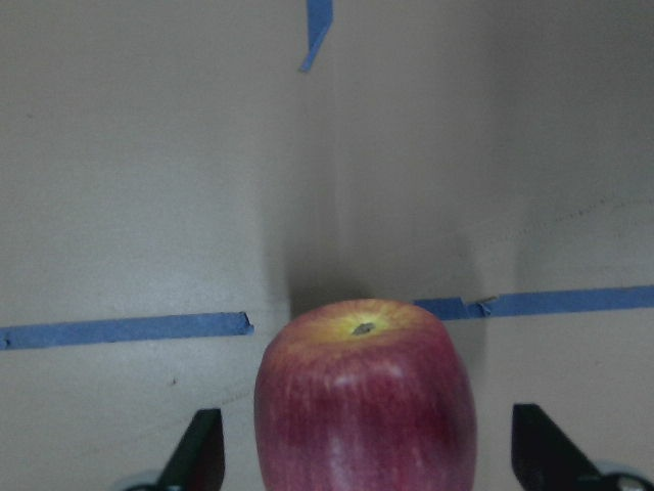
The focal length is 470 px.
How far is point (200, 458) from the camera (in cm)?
12.2
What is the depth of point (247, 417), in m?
0.203
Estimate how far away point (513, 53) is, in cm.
18.5
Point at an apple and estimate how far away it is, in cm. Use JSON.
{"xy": [364, 404], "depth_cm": 13.4}
